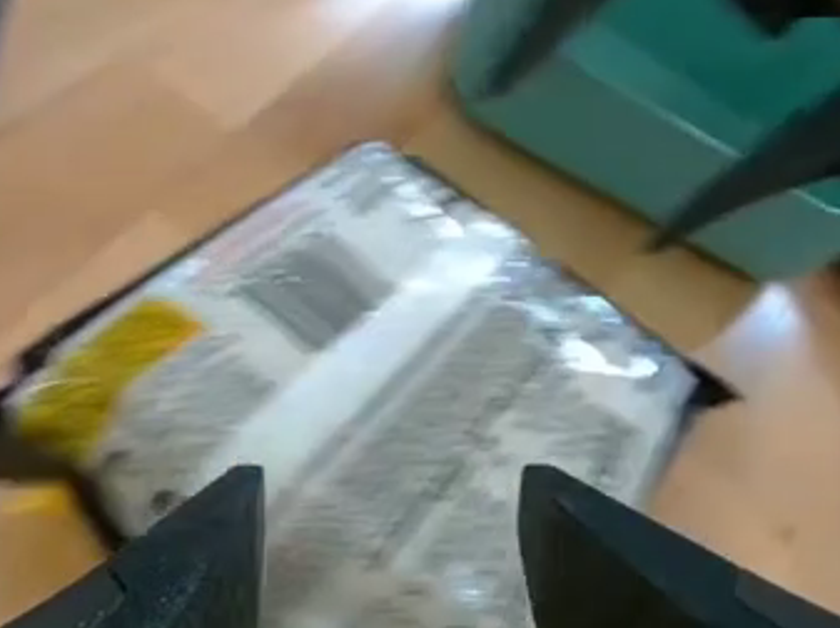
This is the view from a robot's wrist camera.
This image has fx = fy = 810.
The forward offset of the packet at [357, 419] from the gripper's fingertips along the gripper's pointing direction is four centimetres.
